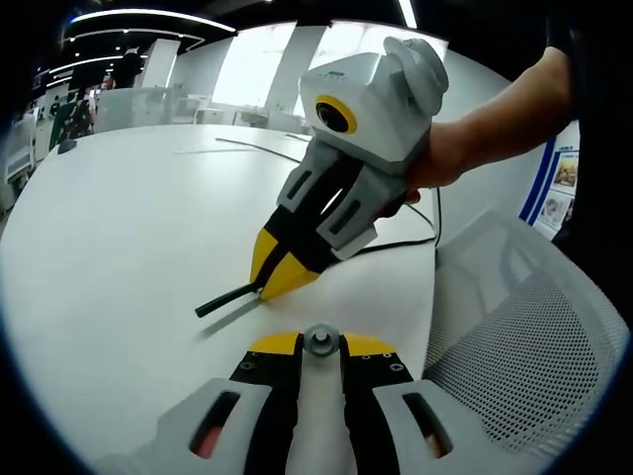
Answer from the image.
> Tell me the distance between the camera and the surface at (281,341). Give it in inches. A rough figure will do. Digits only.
4
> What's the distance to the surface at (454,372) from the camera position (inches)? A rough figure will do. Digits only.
5
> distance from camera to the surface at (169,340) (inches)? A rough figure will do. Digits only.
4
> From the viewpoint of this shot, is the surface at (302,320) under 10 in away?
Yes.
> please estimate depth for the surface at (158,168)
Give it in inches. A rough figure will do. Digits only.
12
